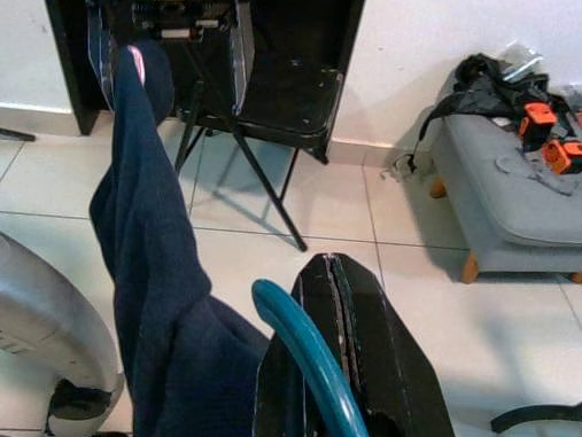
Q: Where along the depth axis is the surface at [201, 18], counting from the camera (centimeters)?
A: 30.9cm
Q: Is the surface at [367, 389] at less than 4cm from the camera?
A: no
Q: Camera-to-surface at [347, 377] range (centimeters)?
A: 6.9cm
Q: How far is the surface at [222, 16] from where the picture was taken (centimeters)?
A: 30.9cm
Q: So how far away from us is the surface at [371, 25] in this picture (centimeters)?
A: 122.1cm
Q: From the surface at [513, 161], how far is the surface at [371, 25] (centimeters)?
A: 51.0cm
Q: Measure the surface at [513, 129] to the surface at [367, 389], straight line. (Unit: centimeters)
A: 128.9cm
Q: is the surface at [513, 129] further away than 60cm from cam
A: yes
